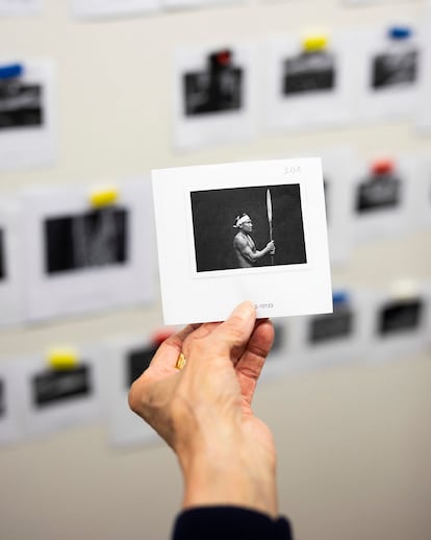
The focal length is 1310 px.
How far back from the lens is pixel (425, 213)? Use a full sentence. The camera is separated from pixel (425, 213) by 116.6 centimetres.
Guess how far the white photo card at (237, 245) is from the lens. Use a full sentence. The distance between the lens and the white photo card at (237, 245) is 80.9 centimetres.
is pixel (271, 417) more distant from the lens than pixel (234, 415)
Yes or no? yes
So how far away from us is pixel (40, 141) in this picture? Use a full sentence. The camera's distance to pixel (40, 141) comes out to 98.6 centimetres.
